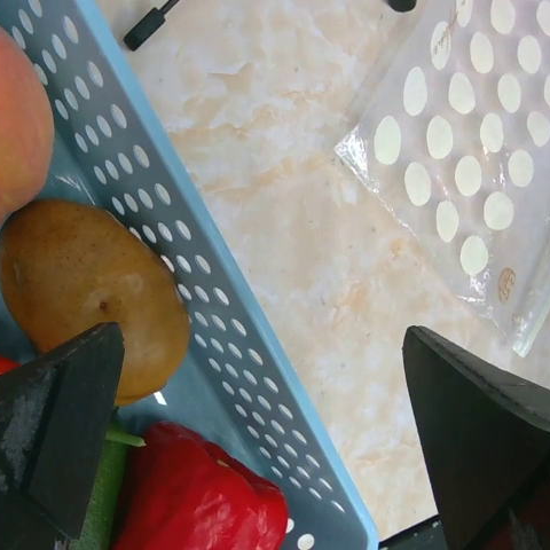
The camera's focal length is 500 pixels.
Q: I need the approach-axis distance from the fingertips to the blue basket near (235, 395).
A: About 3.2 centimeters
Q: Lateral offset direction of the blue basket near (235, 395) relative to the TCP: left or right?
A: Left
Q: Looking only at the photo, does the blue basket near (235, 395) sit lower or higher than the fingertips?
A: Lower
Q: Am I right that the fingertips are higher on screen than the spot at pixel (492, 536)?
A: Yes
